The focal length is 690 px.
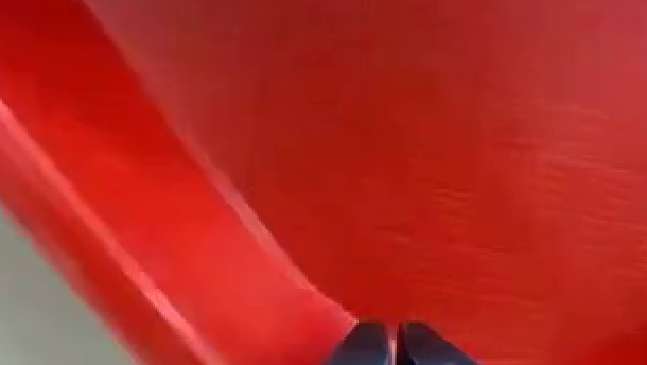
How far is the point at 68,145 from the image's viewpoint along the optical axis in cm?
10.9

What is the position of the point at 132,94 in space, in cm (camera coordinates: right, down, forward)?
(-3.2, -1.5, 11.9)

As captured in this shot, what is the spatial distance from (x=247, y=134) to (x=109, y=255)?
3.1 cm

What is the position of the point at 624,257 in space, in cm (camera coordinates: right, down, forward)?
(5.1, 1.3, 11.6)

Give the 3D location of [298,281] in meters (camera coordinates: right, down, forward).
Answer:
(-0.004, 0.017, 0.121)

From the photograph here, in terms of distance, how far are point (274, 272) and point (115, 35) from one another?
0.048 metres

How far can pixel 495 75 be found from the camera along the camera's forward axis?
0.114 metres

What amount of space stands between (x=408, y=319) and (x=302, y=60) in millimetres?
48

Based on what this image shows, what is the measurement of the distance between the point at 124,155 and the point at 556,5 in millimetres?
74

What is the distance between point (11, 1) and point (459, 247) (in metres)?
0.084

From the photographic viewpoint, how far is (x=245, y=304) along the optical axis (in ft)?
0.369

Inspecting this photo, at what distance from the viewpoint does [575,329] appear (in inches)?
4.62

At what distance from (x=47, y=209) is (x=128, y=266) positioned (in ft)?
0.047

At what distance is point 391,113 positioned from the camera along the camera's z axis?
11.7 centimetres

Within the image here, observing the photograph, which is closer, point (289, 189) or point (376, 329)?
point (376, 329)

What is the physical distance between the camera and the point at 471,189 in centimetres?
11.7

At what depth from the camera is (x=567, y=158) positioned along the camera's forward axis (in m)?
0.115

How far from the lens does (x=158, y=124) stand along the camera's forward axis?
0.120m

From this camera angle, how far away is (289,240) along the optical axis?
12.0cm
